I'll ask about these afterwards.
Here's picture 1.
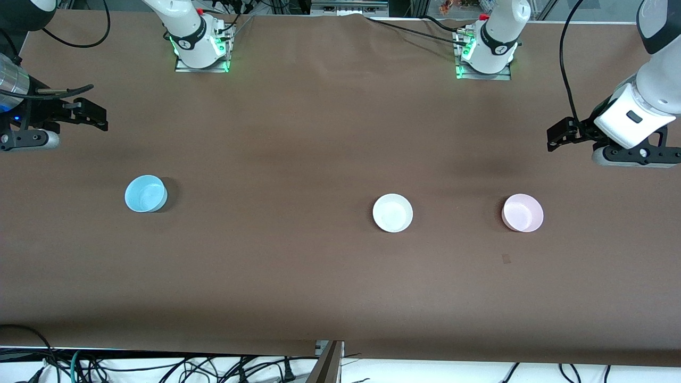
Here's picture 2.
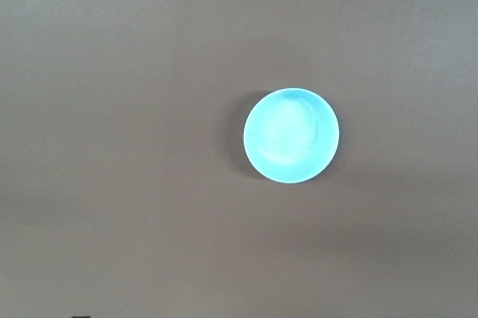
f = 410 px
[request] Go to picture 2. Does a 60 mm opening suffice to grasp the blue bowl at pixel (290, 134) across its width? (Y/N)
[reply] N
